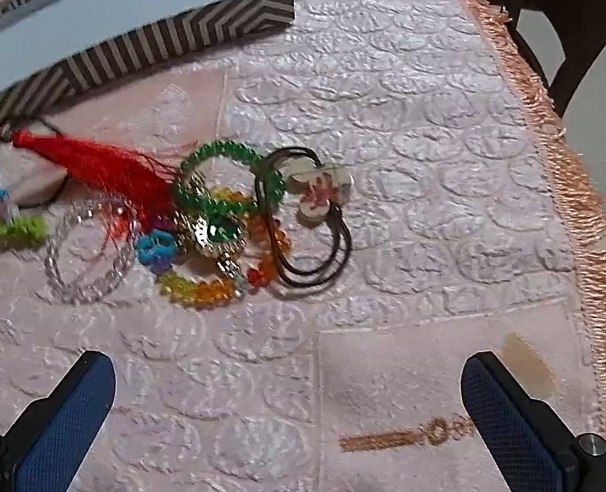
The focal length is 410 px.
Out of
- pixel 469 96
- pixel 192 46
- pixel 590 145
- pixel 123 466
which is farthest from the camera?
pixel 590 145

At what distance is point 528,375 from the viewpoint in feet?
0.56

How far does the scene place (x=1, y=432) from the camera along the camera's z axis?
161mm

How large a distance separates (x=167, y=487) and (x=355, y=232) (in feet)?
0.50

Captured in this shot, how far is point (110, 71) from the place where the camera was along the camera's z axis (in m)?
0.26

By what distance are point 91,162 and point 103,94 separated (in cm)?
9.0

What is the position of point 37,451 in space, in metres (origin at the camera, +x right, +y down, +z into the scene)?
(-0.052, 0.042, 0.062)

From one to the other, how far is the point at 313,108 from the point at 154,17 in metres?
0.19

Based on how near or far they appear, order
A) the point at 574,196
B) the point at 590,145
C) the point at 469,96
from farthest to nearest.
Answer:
the point at 590,145 → the point at 469,96 → the point at 574,196

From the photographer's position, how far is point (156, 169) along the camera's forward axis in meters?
0.23

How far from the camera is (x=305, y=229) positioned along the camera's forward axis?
0.690ft

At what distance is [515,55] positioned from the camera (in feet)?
0.90

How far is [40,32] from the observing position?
326 millimetres

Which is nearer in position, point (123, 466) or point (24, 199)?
point (123, 466)

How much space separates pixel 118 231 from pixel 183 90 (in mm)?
113

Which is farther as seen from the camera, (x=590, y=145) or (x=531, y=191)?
(x=590, y=145)

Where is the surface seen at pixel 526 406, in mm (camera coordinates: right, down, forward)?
(53, 38, 81)

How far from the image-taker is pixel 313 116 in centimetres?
24.6

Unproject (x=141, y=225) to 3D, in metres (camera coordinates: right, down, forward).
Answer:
(-0.088, -0.011, 0.214)

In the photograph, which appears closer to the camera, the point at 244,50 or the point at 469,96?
the point at 469,96

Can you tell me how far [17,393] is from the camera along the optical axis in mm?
172

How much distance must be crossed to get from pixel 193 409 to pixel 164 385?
1.8cm

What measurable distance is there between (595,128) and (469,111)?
4.750ft
